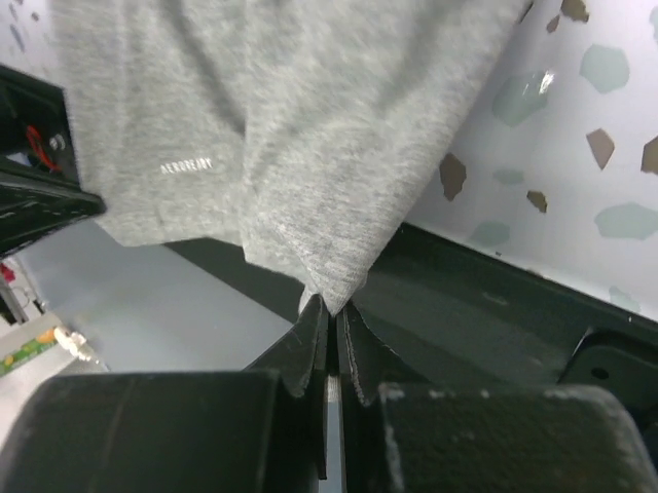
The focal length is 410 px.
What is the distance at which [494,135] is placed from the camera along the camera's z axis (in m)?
0.15

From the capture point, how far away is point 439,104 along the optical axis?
14.0cm

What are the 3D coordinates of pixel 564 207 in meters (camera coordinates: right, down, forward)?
(0.086, -0.017, 0.152)

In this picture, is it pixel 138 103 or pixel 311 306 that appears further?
pixel 138 103

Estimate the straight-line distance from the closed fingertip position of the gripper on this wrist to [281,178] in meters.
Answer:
0.07

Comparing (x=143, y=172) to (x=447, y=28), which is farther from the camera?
(x=143, y=172)

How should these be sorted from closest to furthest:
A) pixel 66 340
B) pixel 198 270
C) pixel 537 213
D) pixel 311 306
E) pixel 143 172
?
pixel 311 306 → pixel 537 213 → pixel 143 172 → pixel 198 270 → pixel 66 340

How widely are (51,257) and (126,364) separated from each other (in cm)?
19.2

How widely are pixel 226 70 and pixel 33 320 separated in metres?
0.77

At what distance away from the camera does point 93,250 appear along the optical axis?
468mm

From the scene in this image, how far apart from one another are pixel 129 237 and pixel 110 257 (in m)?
0.19

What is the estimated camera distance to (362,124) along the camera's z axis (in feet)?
0.53

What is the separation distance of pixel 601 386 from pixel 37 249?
72.3 centimetres

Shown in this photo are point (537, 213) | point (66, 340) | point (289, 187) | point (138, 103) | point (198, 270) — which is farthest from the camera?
point (66, 340)

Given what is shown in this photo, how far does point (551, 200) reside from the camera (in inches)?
6.06

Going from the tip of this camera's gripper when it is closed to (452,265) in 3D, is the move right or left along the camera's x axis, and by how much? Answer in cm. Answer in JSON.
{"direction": "right", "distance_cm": 5.6}

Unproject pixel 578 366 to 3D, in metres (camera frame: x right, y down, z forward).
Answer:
(0.104, 0.049, 0.172)

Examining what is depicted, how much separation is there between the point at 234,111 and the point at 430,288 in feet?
0.45

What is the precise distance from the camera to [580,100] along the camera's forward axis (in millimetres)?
133

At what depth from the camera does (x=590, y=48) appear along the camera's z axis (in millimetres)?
125

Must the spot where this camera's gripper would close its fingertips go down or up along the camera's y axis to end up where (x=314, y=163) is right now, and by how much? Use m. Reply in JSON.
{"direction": "up", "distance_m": 0.056}

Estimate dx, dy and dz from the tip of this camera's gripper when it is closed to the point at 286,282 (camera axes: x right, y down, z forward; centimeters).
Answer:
(-3.3, 0.2, 12.2)

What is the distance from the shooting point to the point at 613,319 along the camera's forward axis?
0.528ft

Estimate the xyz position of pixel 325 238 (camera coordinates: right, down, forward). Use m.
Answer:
(-0.005, -0.006, 0.162)

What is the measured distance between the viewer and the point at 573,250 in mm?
158

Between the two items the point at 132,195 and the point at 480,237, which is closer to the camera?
the point at 480,237

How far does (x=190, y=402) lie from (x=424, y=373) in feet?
0.73
